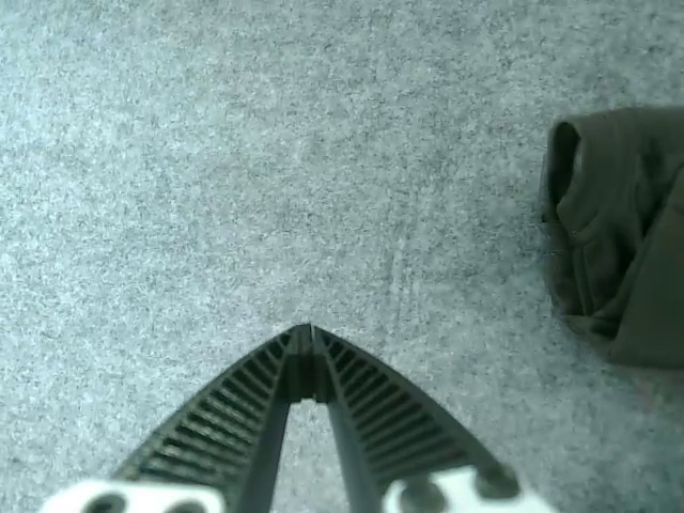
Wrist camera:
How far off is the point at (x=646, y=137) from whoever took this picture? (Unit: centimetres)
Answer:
About 21.3 centimetres.
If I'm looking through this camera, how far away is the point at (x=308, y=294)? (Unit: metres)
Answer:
About 0.275 metres.
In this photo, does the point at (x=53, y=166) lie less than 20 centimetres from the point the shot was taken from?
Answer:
No.
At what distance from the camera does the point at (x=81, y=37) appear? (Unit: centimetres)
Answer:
About 33.2 centimetres.
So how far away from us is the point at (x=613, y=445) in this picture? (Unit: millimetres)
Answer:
About 233 millimetres.
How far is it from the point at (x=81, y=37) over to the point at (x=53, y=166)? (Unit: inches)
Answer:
About 3.6 inches.
